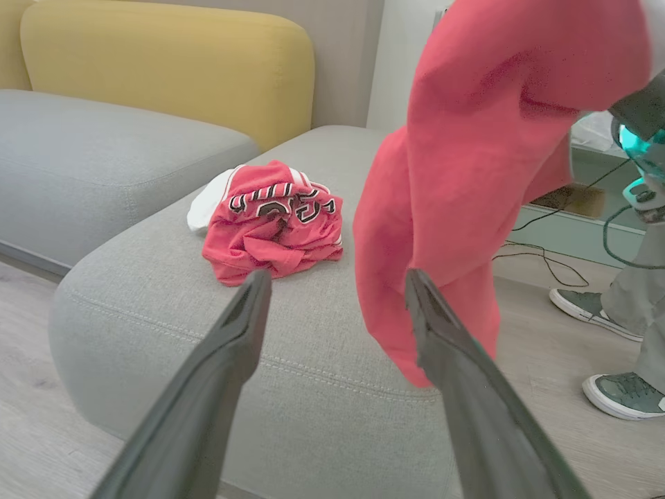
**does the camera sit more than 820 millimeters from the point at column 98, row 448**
no

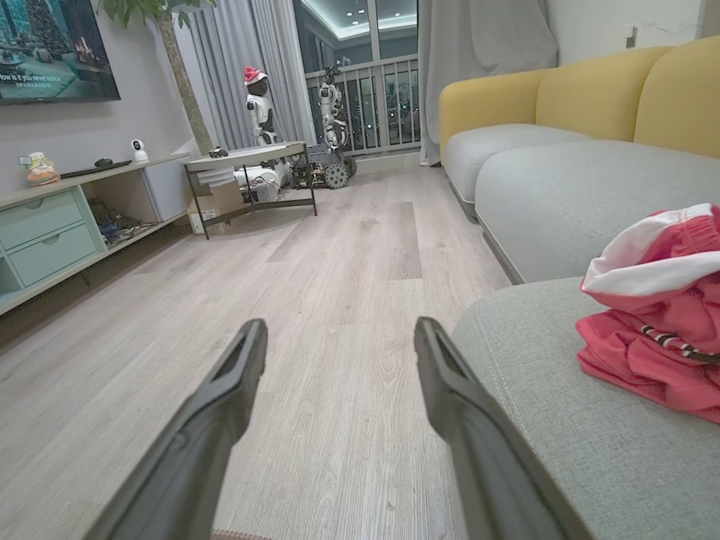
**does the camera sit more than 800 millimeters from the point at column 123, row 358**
yes

